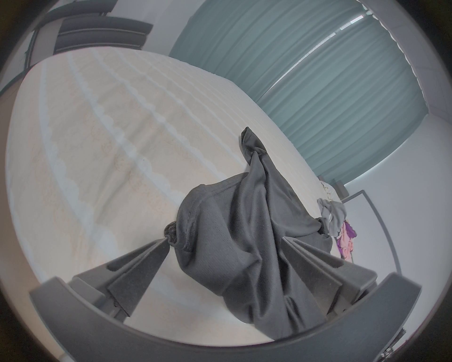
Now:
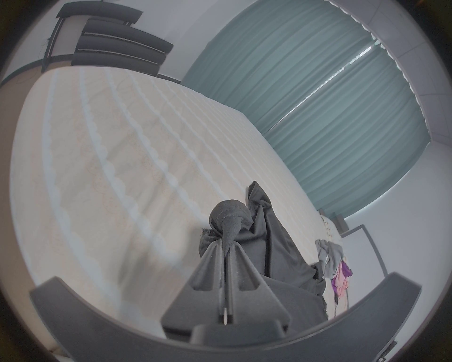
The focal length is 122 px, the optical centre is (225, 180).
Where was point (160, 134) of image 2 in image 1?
[147, 86]
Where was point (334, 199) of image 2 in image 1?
[333, 165]
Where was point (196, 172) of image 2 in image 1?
[185, 114]
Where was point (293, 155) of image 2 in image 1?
[288, 121]
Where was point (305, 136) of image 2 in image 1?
[300, 102]
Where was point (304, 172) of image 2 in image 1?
[301, 138]
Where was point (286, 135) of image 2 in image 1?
[280, 102]
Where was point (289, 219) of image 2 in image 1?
[288, 172]
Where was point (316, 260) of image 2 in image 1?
[320, 216]
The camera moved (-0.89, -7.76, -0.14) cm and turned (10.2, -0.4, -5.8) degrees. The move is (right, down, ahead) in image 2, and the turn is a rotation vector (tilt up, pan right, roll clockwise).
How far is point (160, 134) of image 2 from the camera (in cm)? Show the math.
Same point in image 1: (147, 86)
Lens distortion: too large to triangulate
Depth: about 21.7 cm
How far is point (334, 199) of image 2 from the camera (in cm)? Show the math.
Same point in image 1: (333, 165)
Lens distortion: too large to triangulate
Depth: about 135.2 cm
